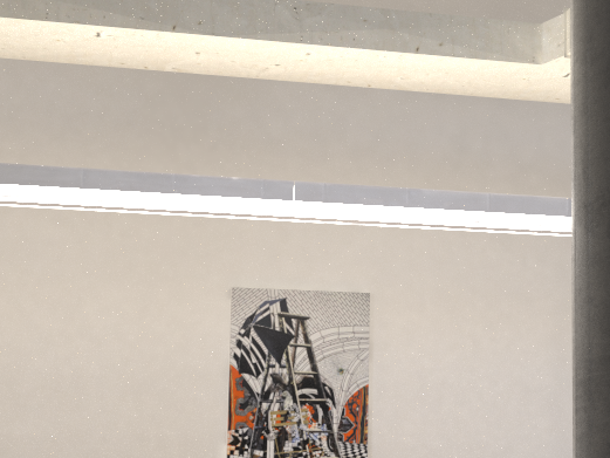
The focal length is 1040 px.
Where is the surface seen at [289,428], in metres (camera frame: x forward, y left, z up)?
(5.29, 0.08, -1.02)

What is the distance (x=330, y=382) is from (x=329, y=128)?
137 cm

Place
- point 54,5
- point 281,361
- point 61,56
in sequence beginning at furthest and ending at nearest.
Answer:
1. point 281,361
2. point 61,56
3. point 54,5

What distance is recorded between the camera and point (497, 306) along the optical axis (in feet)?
18.4

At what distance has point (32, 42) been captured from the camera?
13.8 feet

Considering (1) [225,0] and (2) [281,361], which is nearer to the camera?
(1) [225,0]

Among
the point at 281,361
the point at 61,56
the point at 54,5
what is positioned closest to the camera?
the point at 54,5

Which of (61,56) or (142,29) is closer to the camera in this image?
(142,29)

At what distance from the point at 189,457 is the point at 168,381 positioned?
40cm

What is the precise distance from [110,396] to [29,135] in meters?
1.39

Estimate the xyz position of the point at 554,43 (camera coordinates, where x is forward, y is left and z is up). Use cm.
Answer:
(419, -100, 74)

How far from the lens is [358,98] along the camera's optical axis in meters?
5.72

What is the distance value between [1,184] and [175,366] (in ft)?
5.93

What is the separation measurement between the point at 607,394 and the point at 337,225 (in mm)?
4443

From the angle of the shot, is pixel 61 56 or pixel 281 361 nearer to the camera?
pixel 61 56

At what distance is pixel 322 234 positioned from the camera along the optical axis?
5550 millimetres

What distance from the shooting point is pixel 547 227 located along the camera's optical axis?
4.04 meters

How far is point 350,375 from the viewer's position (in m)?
5.39

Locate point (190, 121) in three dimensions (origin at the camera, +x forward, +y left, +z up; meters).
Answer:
(5.56, 0.60, 0.56)

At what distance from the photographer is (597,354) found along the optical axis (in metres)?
1.16

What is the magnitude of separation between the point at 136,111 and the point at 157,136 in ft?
0.54

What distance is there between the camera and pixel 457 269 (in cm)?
562

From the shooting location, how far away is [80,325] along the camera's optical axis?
5285 millimetres
